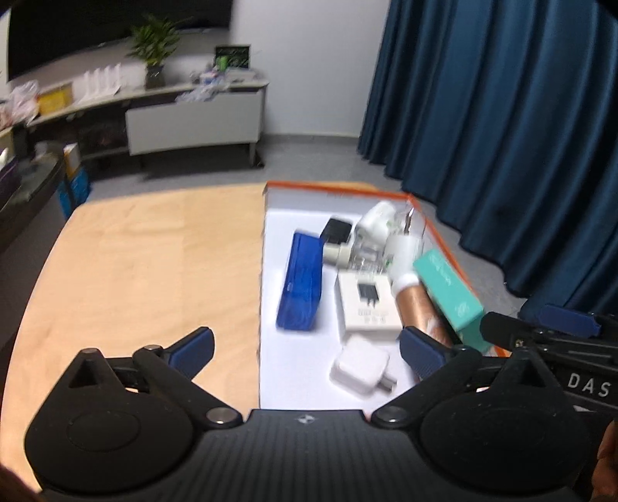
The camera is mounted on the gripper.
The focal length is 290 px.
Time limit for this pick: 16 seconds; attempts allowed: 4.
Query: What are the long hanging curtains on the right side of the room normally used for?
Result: They are normally used to block light or give privacy.
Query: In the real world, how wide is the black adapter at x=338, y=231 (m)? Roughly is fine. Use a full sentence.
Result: To fit around the black adapter at x=338, y=231, the fingers should spread 0.03 m.
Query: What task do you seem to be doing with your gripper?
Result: Picking items from a tray
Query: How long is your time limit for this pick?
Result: Your time limit for this pick is 16 seconds.
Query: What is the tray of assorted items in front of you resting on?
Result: The tray is resting on the light wooden table.
